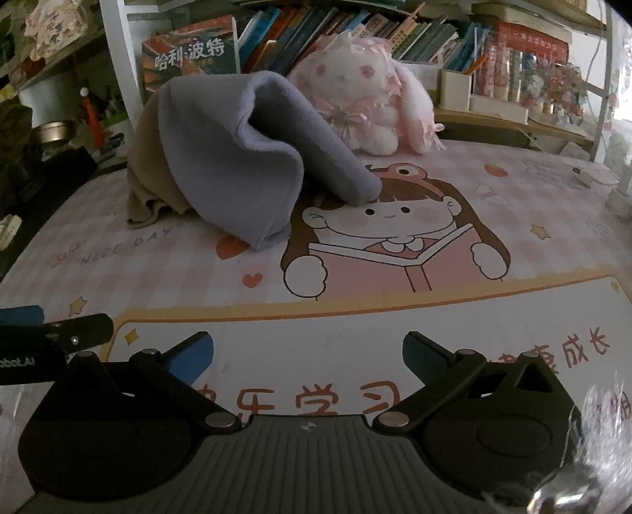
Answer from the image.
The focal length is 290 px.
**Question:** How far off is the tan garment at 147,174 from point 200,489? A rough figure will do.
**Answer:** Looks like 35 cm.

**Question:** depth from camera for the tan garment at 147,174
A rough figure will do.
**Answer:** 30 cm from the camera.

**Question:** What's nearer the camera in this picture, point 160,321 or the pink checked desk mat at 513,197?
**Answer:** It's point 160,321.

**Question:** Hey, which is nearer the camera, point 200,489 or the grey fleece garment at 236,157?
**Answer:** Point 200,489 is closer to the camera.

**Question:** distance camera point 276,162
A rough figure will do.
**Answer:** I'd estimate 23 cm.

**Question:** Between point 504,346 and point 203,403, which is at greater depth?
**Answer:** Point 504,346 lies farther out.

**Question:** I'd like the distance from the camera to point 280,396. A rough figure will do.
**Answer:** Close to 16 cm.

